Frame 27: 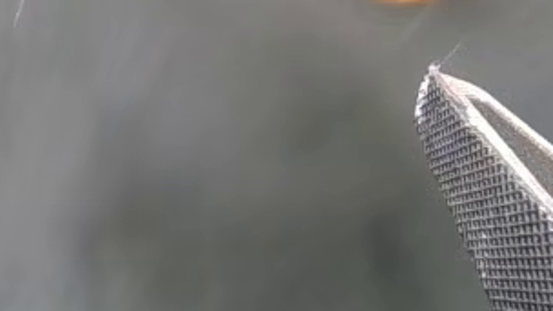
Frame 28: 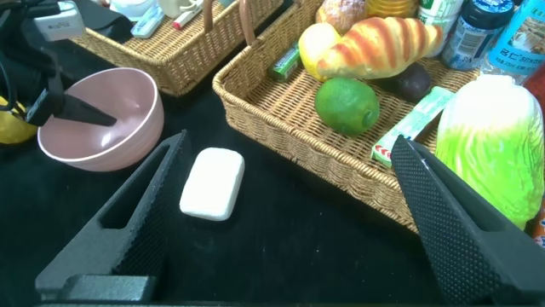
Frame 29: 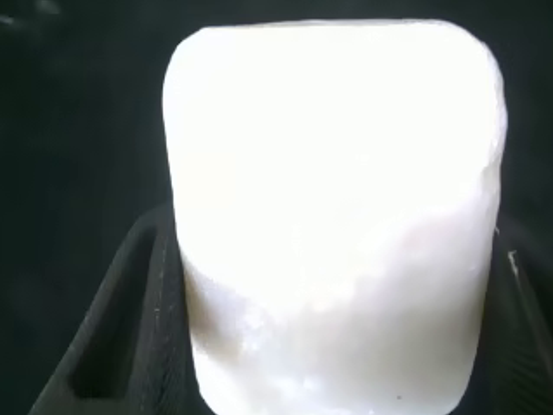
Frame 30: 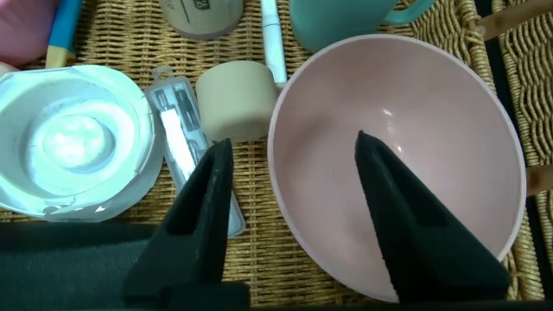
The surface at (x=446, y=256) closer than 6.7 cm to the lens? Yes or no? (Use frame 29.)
no
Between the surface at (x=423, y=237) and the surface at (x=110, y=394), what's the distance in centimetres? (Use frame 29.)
approx. 6.4 cm
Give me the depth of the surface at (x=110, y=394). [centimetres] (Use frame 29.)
approx. 9.3 cm
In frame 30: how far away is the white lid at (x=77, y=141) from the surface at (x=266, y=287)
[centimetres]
approx. 16.2 cm
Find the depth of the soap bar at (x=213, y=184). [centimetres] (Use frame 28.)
approx. 32.1 cm
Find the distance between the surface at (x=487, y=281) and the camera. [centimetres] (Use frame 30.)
approx. 6.5 cm
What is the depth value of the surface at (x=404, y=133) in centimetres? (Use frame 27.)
approx. 24.0 cm
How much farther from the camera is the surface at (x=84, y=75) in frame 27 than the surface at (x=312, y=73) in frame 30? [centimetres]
5.8 cm
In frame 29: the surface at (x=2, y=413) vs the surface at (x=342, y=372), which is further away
the surface at (x=2, y=413)
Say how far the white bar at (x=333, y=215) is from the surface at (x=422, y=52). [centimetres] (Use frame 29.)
approx. 3.3 cm
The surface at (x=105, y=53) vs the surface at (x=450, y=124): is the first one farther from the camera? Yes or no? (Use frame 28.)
yes
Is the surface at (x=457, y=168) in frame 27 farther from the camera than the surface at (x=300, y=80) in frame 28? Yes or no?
no
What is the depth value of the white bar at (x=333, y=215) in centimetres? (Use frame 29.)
approx. 10.7 cm
